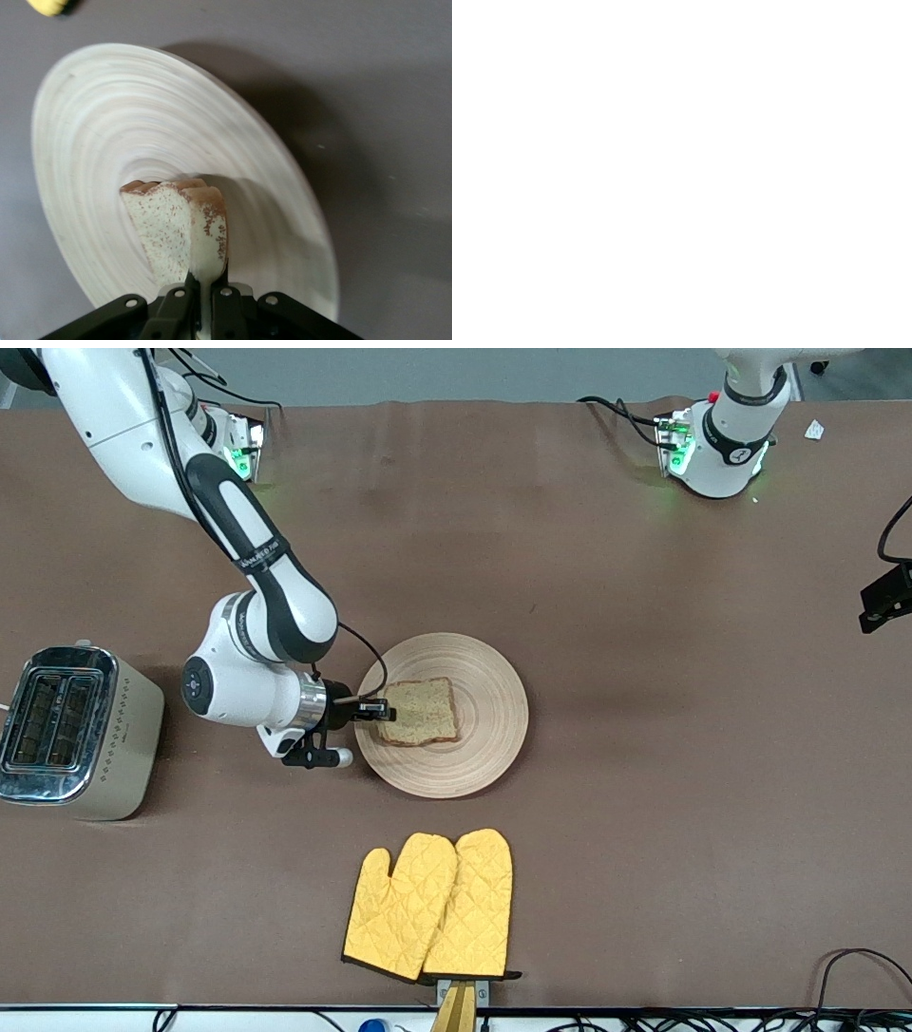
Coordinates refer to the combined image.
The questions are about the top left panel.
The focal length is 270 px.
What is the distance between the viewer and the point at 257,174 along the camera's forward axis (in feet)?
0.51

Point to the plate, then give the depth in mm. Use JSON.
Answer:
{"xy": [106, 141], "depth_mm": 234}

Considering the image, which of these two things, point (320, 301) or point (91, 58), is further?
point (91, 58)

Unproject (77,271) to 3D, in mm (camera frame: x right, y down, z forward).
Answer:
(-172, 116, 312)

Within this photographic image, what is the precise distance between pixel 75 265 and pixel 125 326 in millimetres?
253

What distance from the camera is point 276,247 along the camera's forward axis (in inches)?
6.74

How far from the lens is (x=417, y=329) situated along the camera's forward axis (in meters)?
0.17

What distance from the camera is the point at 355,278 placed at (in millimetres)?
179

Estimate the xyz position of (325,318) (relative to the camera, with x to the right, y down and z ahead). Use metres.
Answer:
(0.036, 0.053, 0.098)

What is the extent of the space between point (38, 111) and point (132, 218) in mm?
129

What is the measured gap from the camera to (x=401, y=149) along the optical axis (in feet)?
0.47

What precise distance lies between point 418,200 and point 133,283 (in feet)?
0.89

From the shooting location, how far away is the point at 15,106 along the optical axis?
14.04 inches

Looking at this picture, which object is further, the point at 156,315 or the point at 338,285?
the point at 338,285

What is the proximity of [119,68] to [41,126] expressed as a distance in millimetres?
123

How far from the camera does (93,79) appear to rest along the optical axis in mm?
194

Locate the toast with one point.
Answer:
[185, 230]

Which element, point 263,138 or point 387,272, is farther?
point 387,272

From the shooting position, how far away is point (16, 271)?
59.7 cm
